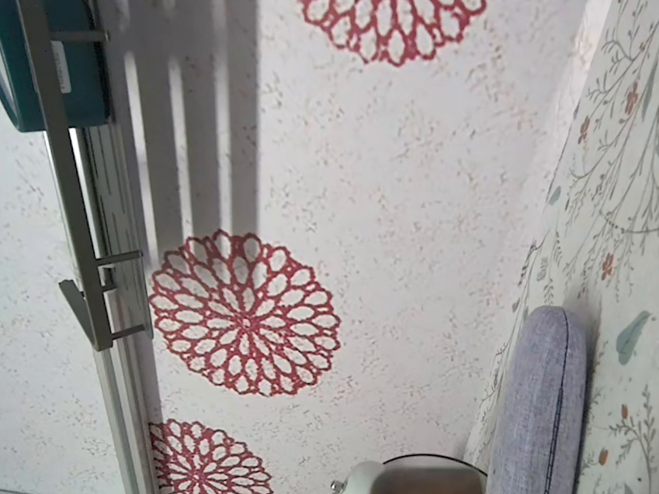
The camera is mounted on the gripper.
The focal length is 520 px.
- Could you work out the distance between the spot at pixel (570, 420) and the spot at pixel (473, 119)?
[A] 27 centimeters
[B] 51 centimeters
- A
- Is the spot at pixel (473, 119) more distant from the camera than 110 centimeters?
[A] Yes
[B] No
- B
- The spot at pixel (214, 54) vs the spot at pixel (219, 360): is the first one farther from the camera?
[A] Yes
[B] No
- B
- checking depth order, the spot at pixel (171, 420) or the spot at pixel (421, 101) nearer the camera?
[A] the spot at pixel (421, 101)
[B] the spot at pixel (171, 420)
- A
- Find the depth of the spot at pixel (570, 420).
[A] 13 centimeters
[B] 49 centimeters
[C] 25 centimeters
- C
